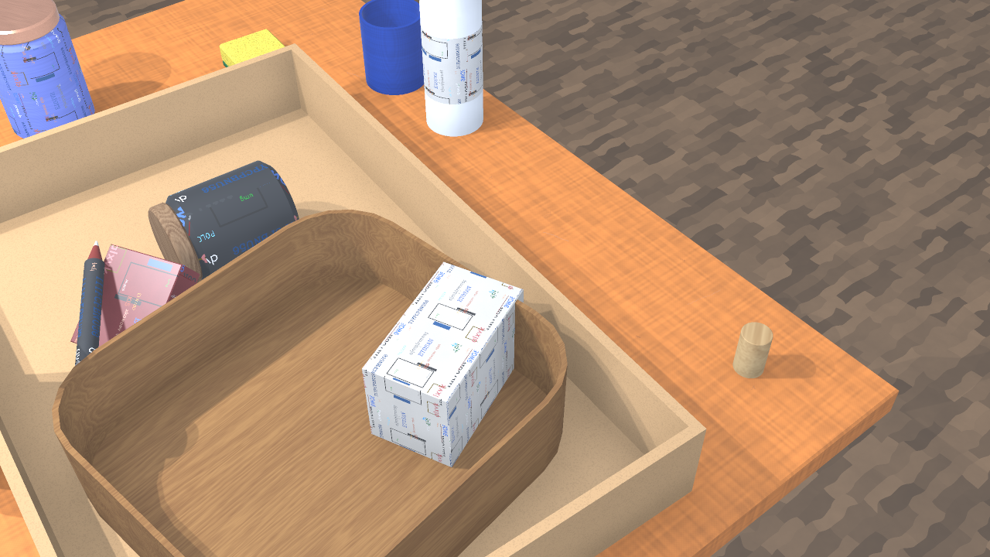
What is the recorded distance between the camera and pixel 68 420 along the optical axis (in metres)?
0.711

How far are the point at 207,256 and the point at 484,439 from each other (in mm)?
281

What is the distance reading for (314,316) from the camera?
0.859 metres

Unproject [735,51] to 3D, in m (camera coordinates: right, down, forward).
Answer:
(0.586, -0.552, 2.467)

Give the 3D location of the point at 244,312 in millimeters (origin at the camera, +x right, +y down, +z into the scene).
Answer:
(-205, 28, 832)

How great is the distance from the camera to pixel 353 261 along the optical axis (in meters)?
0.876

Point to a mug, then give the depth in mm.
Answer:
[392,46], 1059 mm

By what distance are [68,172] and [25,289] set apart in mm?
133

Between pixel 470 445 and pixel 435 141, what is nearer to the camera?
pixel 470 445

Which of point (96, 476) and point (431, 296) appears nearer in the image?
point (96, 476)

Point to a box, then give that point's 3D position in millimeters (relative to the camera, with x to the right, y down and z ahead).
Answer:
[442, 363], at (-37, 61, 720)

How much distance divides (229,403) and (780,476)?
42.4 cm

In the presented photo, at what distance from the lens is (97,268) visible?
80.7 centimetres

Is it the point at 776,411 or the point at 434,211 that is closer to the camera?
the point at 776,411

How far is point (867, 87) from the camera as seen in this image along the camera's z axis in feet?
7.728

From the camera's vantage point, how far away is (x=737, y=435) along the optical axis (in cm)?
77.7

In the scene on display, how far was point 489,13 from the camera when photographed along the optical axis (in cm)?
259.7

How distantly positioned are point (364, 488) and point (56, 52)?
0.558m

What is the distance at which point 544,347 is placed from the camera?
0.765m
